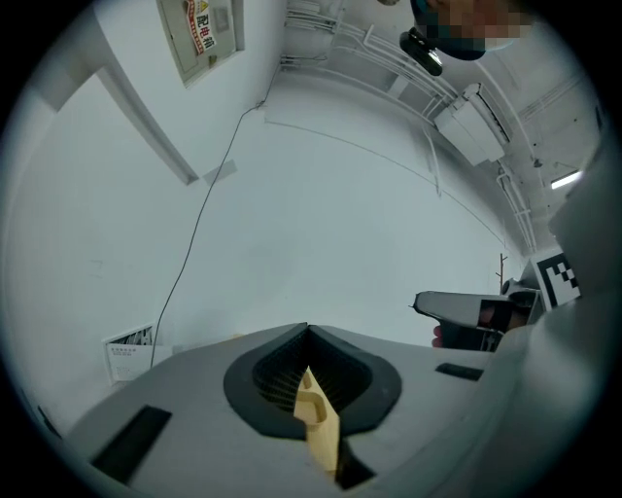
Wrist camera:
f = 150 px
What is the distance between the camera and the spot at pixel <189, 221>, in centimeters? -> About 64.9 cm.
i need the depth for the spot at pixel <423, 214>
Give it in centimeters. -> About 100.0 cm.
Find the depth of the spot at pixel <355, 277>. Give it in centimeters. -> About 80.9 cm.
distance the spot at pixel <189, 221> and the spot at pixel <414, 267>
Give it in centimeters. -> About 143.6 cm.
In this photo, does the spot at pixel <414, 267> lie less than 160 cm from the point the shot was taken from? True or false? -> True.
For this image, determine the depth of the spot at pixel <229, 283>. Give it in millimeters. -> About 680 mm.
